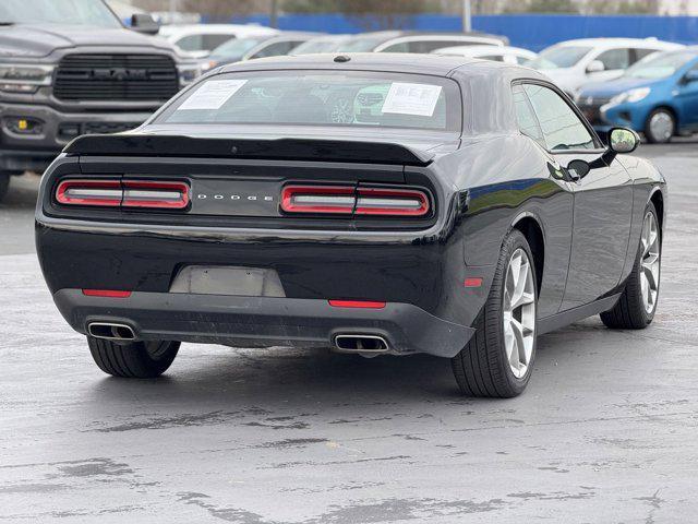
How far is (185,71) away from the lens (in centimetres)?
1702

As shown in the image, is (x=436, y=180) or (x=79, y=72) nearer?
(x=436, y=180)

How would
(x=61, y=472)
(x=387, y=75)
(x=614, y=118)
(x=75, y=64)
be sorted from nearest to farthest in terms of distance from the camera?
(x=61, y=472), (x=387, y=75), (x=75, y=64), (x=614, y=118)

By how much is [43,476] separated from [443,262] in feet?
5.81

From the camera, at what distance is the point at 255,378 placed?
7.91m

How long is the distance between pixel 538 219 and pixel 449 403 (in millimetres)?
945

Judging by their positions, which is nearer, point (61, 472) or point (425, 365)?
point (61, 472)

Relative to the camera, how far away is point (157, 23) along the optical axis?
17719mm

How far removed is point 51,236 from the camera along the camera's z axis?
705 cm

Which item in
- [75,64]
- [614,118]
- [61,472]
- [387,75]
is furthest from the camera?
[614,118]

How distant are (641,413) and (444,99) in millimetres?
1673

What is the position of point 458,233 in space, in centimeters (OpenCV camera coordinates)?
(43, -11, 670)

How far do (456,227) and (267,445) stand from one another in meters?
1.14

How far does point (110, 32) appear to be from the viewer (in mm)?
16859

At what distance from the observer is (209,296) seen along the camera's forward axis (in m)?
6.80

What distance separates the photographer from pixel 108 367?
310 inches

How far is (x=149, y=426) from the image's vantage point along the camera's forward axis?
6809 mm

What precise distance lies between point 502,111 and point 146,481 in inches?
110

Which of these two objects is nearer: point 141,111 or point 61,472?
point 61,472

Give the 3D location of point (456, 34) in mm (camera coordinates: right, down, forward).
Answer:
(2165, -4583, 34000)

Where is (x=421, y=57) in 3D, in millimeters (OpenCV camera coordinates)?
(351, -989, 8156)

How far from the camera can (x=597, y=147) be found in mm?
8984

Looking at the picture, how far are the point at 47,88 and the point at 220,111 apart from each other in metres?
8.46
